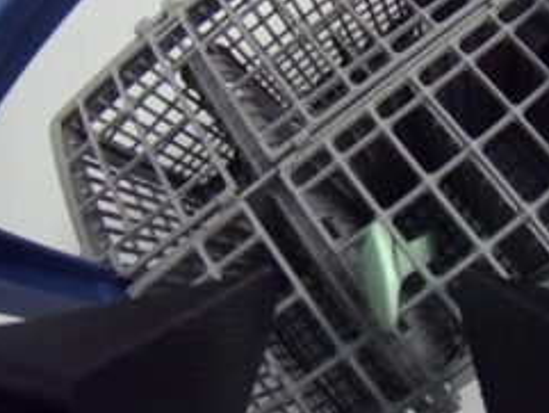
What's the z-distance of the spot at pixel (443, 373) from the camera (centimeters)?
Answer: 11.4
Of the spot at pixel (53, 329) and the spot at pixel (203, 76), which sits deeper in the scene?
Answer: spot at pixel (203, 76)
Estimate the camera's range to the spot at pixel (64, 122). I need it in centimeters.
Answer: 17.6
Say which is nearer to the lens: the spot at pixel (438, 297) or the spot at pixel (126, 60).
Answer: spot at pixel (438, 297)
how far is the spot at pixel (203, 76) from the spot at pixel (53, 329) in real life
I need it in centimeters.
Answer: 11.9
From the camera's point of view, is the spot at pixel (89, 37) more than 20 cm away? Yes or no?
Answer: Yes.
